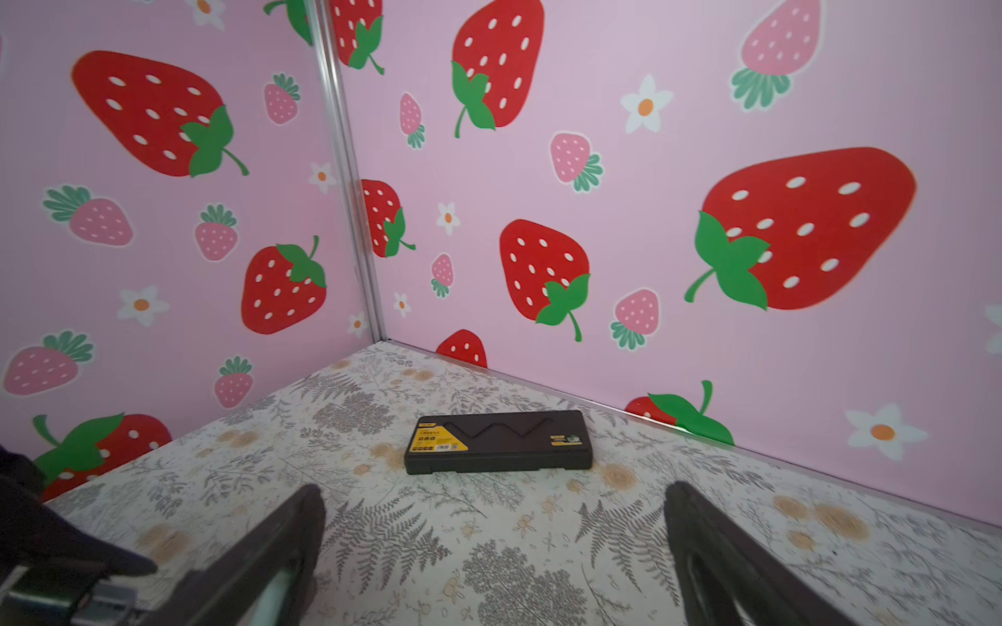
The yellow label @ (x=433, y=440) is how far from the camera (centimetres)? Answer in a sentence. Relative to the camera, the yellow label @ (x=433, y=440) sits at a depth of 48.8 centimetres.
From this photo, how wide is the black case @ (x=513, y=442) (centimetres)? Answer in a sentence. The span of the black case @ (x=513, y=442) from edge to edge is 8.1 centimetres.
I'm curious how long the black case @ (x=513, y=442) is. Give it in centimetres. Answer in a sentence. The longest visible dimension of the black case @ (x=513, y=442) is 24.6 centimetres.
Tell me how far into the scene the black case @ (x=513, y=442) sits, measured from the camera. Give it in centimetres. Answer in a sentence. The image puts the black case @ (x=513, y=442) at a depth of 47.3 centimetres.
